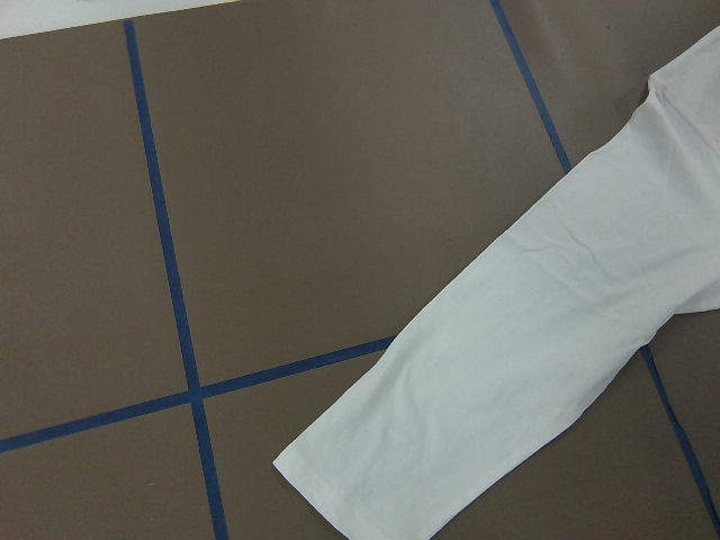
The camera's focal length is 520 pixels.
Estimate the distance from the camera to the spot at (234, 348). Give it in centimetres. 45.5 cm.
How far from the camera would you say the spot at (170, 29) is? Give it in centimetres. 54.7 cm.
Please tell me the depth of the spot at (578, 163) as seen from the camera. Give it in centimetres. 53.7 cm.
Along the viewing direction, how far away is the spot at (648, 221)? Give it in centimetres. 52.3 cm.
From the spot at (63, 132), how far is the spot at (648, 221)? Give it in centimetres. 58.1 cm.
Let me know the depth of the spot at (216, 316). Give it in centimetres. 46.2 cm.
